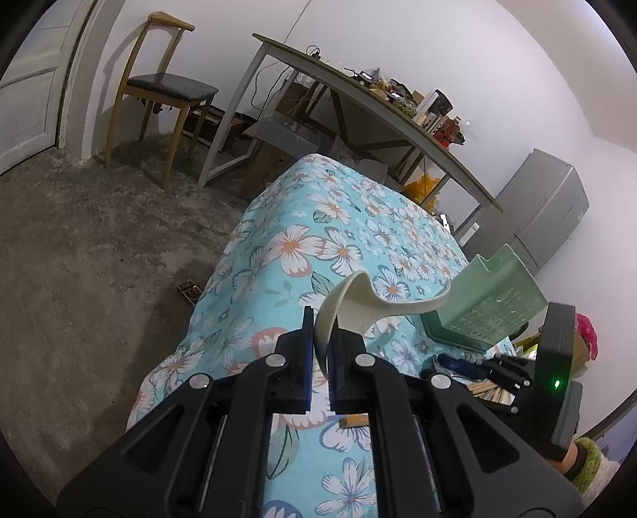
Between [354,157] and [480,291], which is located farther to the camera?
[354,157]

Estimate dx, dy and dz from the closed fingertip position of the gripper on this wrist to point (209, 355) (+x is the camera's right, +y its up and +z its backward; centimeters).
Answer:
(-8.2, -4.0, -2.6)

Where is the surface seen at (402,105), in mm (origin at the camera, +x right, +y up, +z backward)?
(399, 712, -978)

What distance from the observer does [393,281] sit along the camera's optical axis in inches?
11.76

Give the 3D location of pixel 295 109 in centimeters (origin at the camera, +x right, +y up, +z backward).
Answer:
(-16.0, 94.2, -140.5)

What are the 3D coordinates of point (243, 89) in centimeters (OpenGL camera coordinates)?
(-30.4, 65.1, -77.6)

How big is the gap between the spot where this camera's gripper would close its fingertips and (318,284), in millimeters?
83

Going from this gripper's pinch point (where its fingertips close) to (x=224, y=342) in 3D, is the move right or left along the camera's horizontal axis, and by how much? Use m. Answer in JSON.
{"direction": "left", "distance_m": 0.068}

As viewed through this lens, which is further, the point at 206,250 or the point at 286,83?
the point at 286,83

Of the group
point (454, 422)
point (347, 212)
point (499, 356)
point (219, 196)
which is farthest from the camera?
point (219, 196)

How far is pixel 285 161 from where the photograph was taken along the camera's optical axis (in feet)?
3.435

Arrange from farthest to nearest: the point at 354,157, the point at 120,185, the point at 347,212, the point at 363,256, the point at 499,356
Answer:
the point at 354,157
the point at 120,185
the point at 347,212
the point at 363,256
the point at 499,356

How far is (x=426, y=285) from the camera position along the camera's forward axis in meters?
0.352

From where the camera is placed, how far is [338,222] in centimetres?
31.2

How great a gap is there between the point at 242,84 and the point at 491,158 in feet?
7.351

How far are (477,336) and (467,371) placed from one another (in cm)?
11.0

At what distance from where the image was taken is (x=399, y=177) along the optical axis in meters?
1.789

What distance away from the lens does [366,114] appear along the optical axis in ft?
5.187

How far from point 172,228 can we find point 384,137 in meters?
1.551

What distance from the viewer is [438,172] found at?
74.71 inches

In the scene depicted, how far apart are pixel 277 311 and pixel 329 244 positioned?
4.38 inches

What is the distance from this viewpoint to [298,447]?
0.103 meters

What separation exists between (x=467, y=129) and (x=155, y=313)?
7.197 ft

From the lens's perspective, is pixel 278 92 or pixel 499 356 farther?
pixel 278 92

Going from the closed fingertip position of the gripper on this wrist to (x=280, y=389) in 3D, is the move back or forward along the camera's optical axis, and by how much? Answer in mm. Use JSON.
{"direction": "back", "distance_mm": 63}

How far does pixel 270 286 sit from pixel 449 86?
2327mm

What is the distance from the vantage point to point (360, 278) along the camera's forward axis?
0.131 metres
